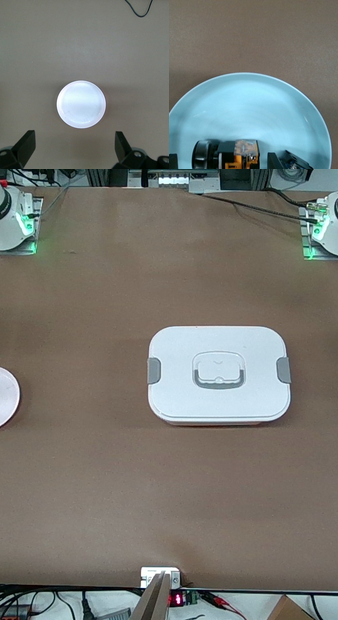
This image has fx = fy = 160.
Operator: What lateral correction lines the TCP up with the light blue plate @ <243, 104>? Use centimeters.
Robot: That's 2.2 cm right.
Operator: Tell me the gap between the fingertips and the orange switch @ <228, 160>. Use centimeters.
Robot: Estimated at 1.8 cm.
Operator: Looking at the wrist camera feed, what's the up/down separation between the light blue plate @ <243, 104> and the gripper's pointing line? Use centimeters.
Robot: Estimate: 5.4 cm up.
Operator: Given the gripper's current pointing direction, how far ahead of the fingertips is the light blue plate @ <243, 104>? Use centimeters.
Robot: Approximately 1.3 cm.
